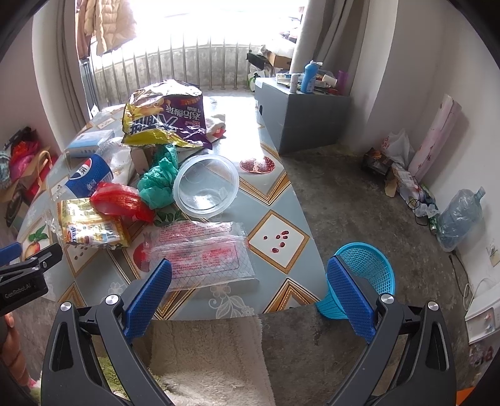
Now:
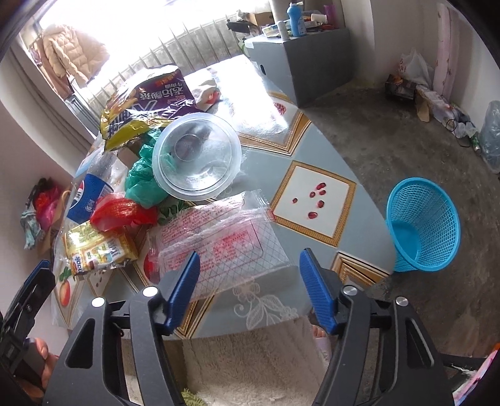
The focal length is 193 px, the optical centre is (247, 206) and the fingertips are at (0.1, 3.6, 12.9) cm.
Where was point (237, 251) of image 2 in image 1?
[221, 261]
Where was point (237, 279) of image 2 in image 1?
[216, 280]
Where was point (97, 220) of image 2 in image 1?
[98, 201]
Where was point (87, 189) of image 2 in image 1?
[94, 169]
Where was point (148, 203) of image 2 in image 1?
[154, 205]
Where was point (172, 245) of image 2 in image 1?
[167, 244]
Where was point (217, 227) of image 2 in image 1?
[208, 241]
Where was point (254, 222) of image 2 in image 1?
[236, 244]
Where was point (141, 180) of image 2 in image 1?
[155, 185]
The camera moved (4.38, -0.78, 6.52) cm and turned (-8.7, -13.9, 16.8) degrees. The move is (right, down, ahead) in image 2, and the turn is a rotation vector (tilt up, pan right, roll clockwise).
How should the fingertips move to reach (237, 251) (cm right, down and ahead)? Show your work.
In image 1: (221, 261)
Lens distortion: small
Corrected for the turn = (221, 261) rotated by (8.7, 13.9, -16.8) degrees = (280, 229)
Disparity in x = 280 - 237 = 43 px
Pixels from centre = 280 - 247 = 33 px
Depth = (focal length * move right - pixels from centre * move ahead) / disparity = (193 * 4.38 - 33 * 6.52) / 43 = (845.34 - 215.16) / 43 = 630.18 / 43 = 14.7 cm
Right of the camera = (x - centre x) * depth / focal length = (237 - 247) * 14.7 / 193 = -0.8 cm
Down from the camera = (y - centre y) * depth / focal length = (251 - 206) * 14.7 / 193 = 3.4 cm
Offset = (right, down, depth) - fingertips = (-0.8, 3.4, 14.7) - (0.1, 3.6, 12.9) = (-0.9, -0.2, 1.8) cm
If I closed now, would that point be between the fingertips? no
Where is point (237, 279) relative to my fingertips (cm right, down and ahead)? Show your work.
In image 1: (216, 280)
Lens distortion: small
Corrected for the turn = (216, 280) rotated by (8.7, 13.9, -16.8) degrees = (280, 247)
Disparity in x = 280 - 237 = 43 px
Pixels from centre = 280 - 247 = 33 px
Depth = (focal length * move right - pixels from centre * move ahead) / disparity = (193 * 4.38 - 33 * 6.52) / 43 = (845.34 - 215.16) / 43 = 630.18 / 43 = 14.7 cm
Right of the camera: about -0.8 cm
Down from the camera: about 5.8 cm
Offset = (right, down, depth) - fingertips = (-0.8, 5.8, 14.7) - (0.1, 3.6, 12.9) = (-0.9, 2.2, 1.8) cm
If I closed now, would that point be between the fingertips? no
